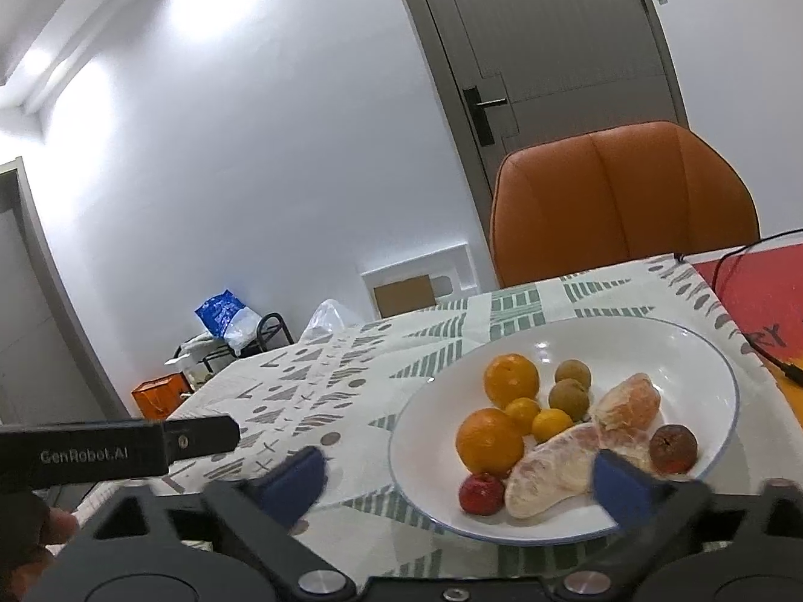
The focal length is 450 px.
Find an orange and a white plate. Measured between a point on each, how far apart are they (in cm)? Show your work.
Orange: pixel (488, 442), depth ≈ 24.5 cm
White plate: pixel (690, 372), depth ≈ 25.0 cm
Offset across the image ≈ 13.0 cm
Depth offset = 25.0 − 24.5 = 0.5 cm
Distance = √(offset across the image² + depth offset²) = √(13.0² + 0.5²) = 13.0 cm
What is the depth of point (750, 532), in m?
0.062
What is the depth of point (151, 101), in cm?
158.5
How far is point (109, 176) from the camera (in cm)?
177.6
